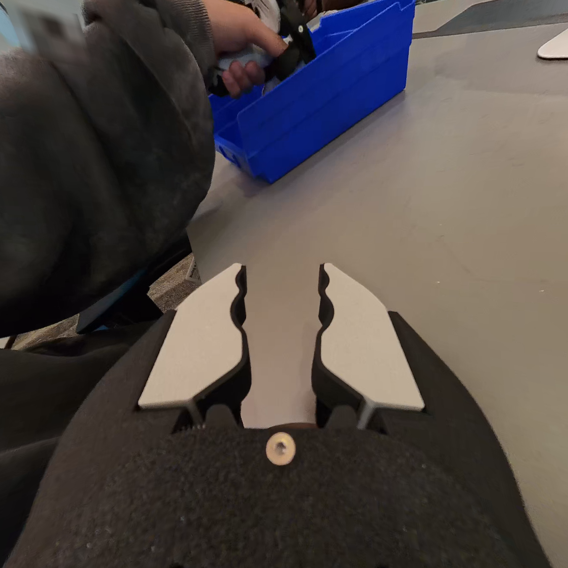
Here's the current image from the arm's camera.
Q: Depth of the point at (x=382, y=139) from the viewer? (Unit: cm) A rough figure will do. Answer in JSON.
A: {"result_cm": 32}
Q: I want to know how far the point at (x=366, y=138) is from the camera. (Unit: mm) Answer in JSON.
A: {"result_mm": 338}
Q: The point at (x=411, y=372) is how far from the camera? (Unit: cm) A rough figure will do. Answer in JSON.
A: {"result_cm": 7}
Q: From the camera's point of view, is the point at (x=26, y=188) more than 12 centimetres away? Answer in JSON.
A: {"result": true}
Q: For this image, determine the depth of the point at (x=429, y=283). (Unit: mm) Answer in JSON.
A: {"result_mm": 182}
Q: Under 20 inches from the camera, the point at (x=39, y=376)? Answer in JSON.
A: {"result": true}
